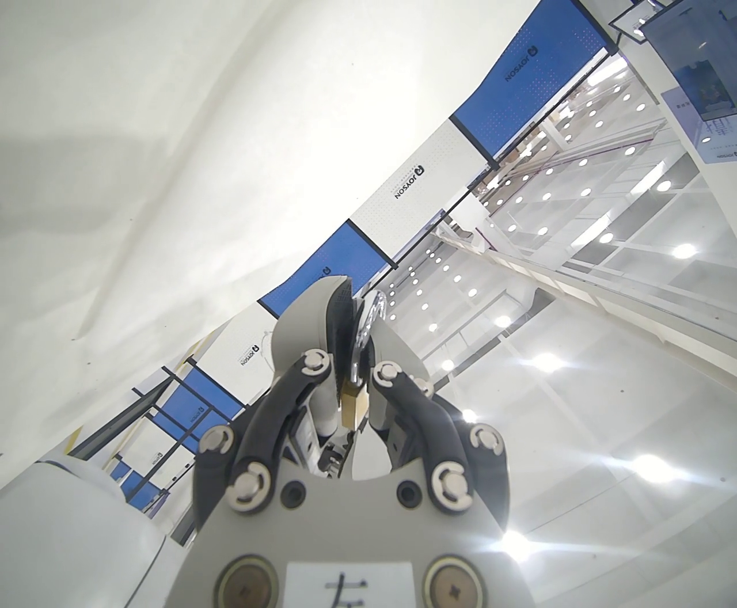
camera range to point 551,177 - 961.0cm
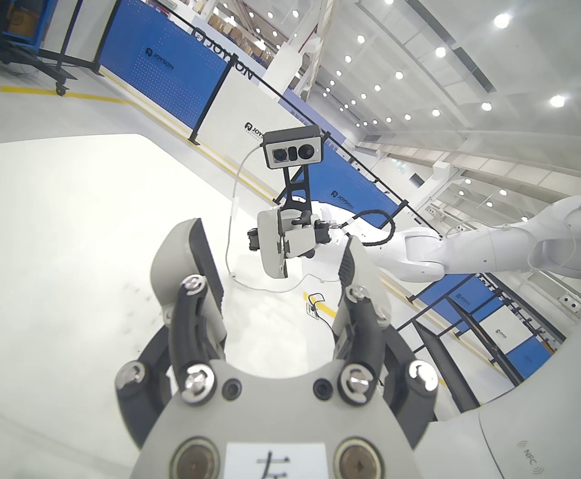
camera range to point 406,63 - 430.1cm
